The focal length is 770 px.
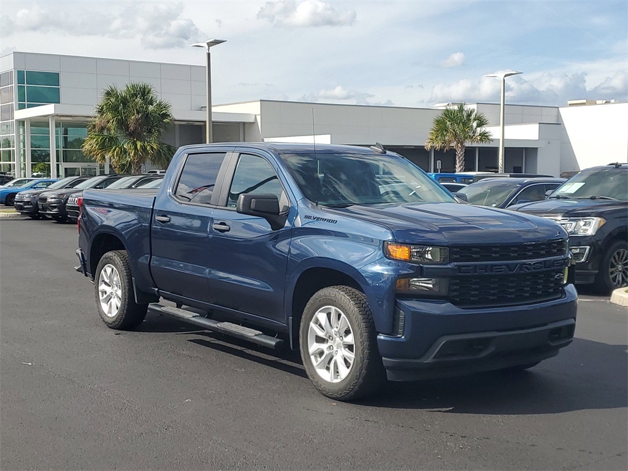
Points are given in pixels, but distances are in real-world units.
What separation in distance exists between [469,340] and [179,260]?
3.01m

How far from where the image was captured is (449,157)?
57.6 metres

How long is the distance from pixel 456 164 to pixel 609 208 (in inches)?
1507

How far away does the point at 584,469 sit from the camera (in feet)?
14.6

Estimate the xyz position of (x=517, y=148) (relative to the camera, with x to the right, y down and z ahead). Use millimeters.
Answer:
(14904, -6407, 56219)

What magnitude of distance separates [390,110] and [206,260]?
168 feet

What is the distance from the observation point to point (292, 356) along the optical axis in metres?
7.04

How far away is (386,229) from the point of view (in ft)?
17.5

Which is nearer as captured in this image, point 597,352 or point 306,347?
point 306,347

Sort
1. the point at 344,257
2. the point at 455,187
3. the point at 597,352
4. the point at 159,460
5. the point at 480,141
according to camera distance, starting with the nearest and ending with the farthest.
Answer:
the point at 159,460, the point at 344,257, the point at 597,352, the point at 455,187, the point at 480,141

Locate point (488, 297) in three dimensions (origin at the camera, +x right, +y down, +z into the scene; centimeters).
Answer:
(121, 43, 534)

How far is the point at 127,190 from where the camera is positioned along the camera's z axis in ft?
27.2

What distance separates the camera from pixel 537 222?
19.3 ft

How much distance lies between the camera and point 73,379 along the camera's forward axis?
6207 mm

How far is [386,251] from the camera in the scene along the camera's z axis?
17.3ft

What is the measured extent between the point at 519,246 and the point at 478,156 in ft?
180

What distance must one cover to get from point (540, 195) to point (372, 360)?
992 centimetres

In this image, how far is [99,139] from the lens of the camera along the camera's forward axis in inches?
1362

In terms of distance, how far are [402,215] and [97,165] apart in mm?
48348

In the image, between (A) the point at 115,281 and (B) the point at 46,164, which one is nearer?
(A) the point at 115,281

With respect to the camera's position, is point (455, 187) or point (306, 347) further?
point (455, 187)

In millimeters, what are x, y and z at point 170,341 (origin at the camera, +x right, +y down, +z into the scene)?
(-1437, 1057, 7660)

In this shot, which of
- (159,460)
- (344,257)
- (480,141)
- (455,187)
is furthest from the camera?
(480,141)
